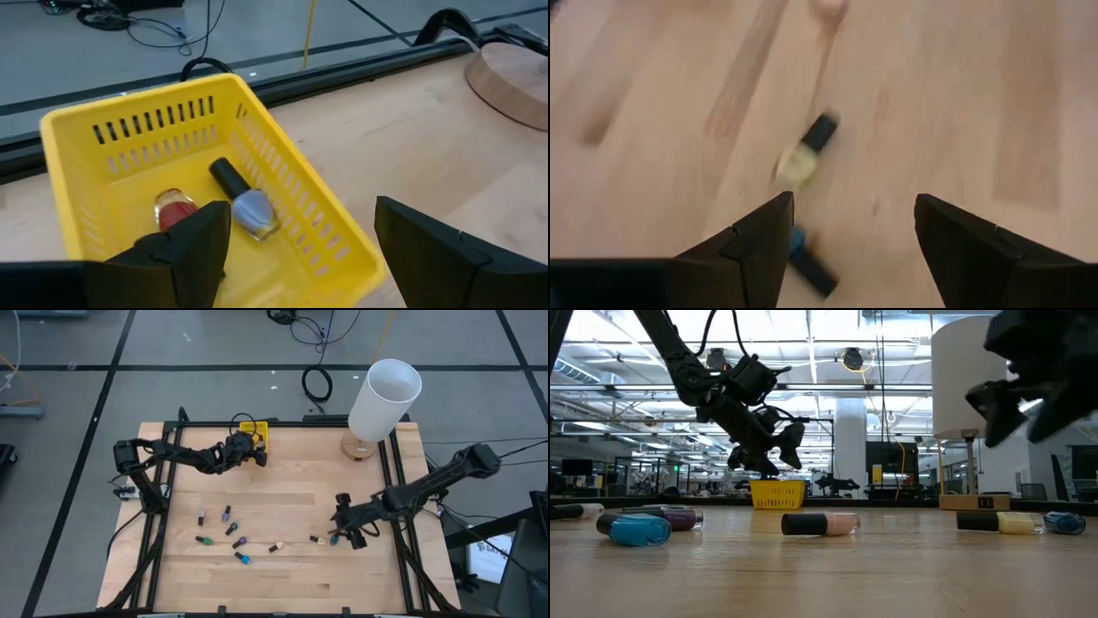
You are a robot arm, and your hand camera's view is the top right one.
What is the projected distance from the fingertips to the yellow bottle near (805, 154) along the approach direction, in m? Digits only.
0.081
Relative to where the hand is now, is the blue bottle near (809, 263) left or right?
left
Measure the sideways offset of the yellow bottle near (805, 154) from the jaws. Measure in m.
0.024 to the left
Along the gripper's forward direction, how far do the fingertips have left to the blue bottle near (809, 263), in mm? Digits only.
38
